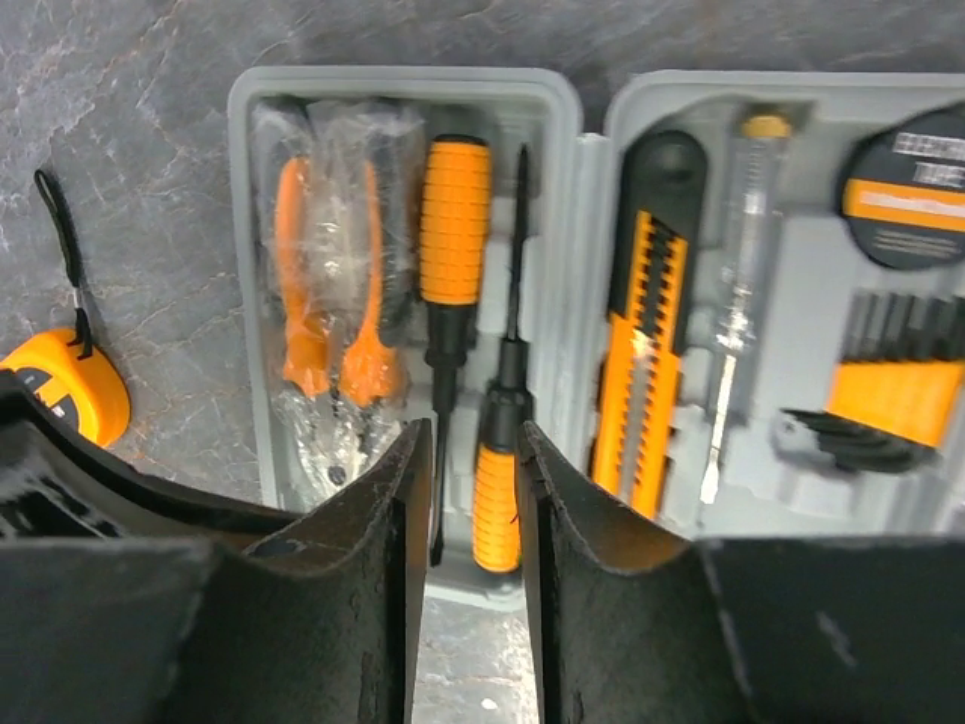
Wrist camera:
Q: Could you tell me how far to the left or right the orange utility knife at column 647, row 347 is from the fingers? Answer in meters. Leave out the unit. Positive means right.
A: +0.059
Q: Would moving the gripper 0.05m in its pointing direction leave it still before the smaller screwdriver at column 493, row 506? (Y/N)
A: N
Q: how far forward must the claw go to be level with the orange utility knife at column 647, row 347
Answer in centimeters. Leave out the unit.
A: 4.8
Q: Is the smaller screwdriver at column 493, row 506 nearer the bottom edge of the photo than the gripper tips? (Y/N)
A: Y
